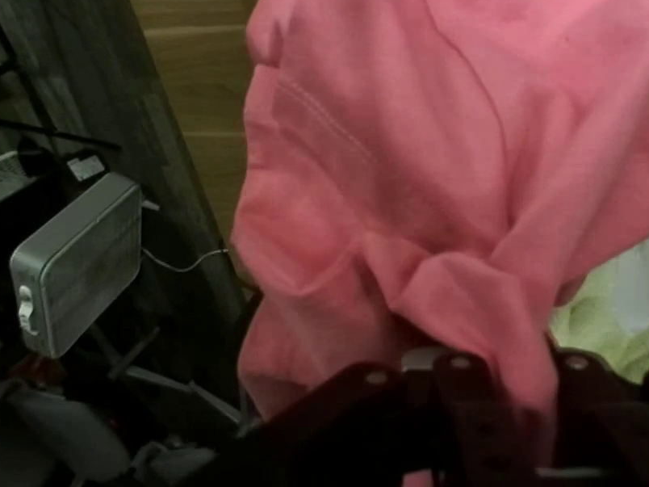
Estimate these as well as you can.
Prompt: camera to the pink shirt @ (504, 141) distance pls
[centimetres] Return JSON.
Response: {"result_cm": 14.1}

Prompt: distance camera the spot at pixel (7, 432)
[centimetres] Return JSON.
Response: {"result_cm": 256.8}

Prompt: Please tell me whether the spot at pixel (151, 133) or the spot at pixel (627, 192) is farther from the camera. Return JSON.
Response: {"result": "spot at pixel (151, 133)"}

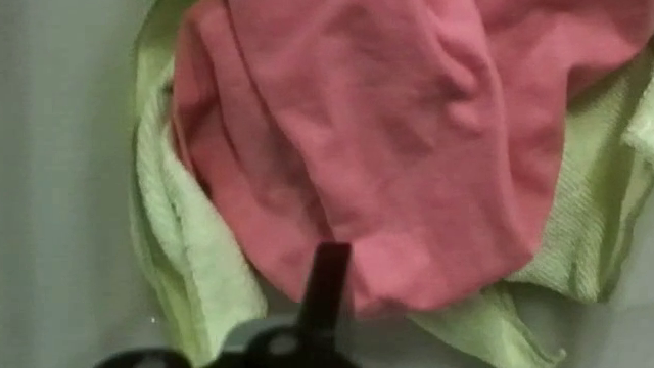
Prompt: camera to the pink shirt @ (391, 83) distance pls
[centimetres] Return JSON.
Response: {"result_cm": 26.5}

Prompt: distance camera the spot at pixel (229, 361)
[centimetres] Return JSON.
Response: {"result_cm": 12.2}

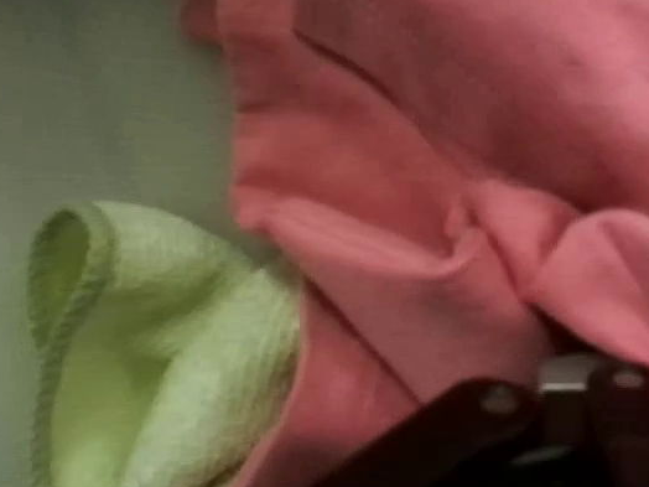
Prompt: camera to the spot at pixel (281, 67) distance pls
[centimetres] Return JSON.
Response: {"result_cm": 16.7}

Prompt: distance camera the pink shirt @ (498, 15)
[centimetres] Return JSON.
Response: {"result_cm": 13.9}

